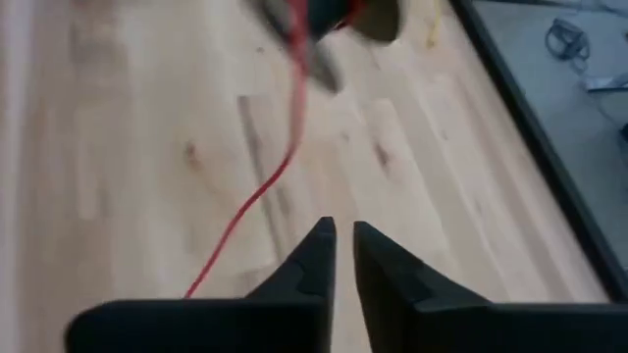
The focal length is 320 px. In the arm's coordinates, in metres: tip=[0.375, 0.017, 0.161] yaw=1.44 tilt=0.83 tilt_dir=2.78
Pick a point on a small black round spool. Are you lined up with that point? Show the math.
Small black round spool: pixel (326, 19)
Going straight down, the gripper lands at: (276, 287)
Gap right in the image ≈ -0.013 m (measured parallel to the ground, though from here the point appears right of the landing spot)
Gap up in the image ≈ 0.072 m
Image right, in the arm's axes = (cos(yaw), sin(yaw)) = (cos(1.44), sin(1.44)) = (0.130, 0.991)
Image up, in the arm's axes = (-sin(yaw), cos(yaw)) = (-0.991, 0.130)
Move = gap right * image right + gap up * image up = -0.013 * (0.130, 0.991) + 0.072 * (-0.991, 0.130) = (-0.073, -0.004) m
Goal = tip + move = (0.375, 0.017) + (-0.073, -0.004) = (0.302, 0.013) m
Length of the move = sqrt((-0.073)^2 + (-0.004)^2) = 0.073 m
Lined up (within 0.02 m)? 0.073 >= 0.02, so no
